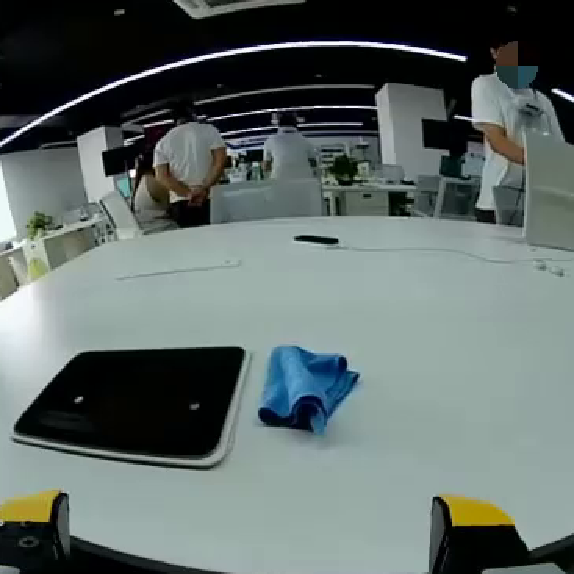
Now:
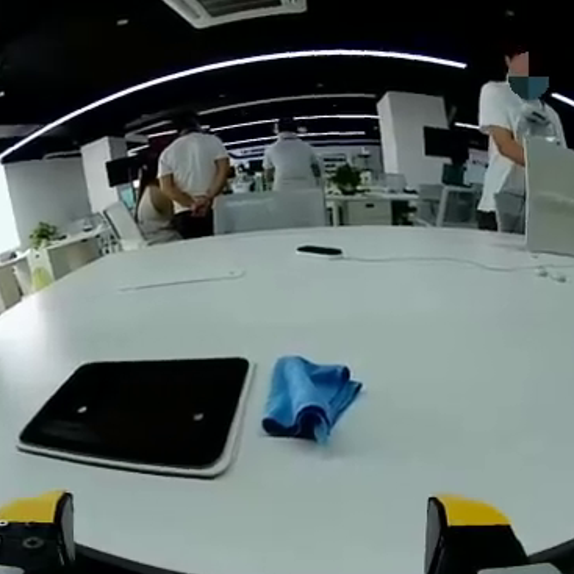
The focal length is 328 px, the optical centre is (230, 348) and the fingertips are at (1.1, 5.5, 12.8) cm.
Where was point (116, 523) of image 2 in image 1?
[111, 514]
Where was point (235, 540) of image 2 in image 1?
[231, 533]
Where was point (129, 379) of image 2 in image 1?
[124, 368]
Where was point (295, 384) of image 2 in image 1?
[291, 373]
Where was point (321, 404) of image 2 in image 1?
[318, 394]
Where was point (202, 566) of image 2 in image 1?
[198, 560]
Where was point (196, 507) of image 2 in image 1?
[191, 498]
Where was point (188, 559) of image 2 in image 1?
[184, 551]
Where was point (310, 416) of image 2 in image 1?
[307, 406]
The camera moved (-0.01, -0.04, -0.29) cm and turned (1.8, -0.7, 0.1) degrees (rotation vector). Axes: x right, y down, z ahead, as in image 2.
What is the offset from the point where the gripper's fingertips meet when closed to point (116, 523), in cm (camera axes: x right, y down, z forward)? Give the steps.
Match in image 1: (111, 514)
Lens distortion: too large to triangulate
Depth ≈ 19.6 cm
Right of the camera ≈ -8.0 cm
Down from the camera ≈ 12.2 cm
Offset = (right, down, depth) − fingertips = (-8.0, 12.2, 19.6) − (1.1, 5.5, 12.8) = (-9.1, 6.7, 6.8) cm
Between the fingers? no
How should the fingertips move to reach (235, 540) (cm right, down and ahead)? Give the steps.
Match in image 1: (231, 533)
Lens distortion: too large to triangulate
Depth ≈ 17.6 cm
Right of the camera ≈ 0.3 cm
Down from the camera ≈ 11.8 cm
Offset = (right, down, depth) − fingertips = (0.3, 11.8, 17.6) − (1.1, 5.5, 12.8) = (-0.8, 6.3, 4.8) cm
Between the fingers? no
